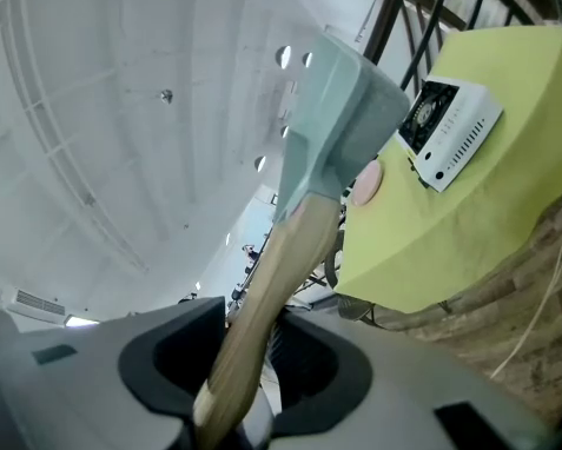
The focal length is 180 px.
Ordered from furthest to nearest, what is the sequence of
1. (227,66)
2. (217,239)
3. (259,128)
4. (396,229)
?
(259,128) → (217,239) → (227,66) → (396,229)

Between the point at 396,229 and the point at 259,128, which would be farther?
the point at 259,128

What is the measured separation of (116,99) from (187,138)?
6.824 ft

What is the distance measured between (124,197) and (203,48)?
358.1 centimetres

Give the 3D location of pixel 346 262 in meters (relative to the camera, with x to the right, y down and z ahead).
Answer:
(0.304, 0.170, 0.811)

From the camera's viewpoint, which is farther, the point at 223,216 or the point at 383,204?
the point at 223,216

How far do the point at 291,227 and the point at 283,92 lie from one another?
8.576m

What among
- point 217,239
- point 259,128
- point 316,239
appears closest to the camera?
point 316,239

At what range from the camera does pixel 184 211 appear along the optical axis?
4.830 meters

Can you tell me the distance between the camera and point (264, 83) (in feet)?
17.629

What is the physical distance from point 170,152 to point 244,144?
3599 mm

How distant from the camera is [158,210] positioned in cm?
367.9

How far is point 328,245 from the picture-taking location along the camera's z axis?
94 millimetres

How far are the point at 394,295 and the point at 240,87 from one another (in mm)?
6056

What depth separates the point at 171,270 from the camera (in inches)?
177.15

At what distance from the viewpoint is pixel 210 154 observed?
4791mm

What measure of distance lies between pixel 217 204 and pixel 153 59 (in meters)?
4.511

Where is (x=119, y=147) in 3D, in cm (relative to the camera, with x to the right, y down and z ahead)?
(-262.5, -127.4, 201.1)

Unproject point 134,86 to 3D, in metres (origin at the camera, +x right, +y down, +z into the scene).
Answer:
(-2.207, -2.203, 1.702)

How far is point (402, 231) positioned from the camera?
54.2 cm

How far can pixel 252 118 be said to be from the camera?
591.9cm

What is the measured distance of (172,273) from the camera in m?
4.509

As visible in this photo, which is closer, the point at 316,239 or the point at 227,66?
the point at 316,239
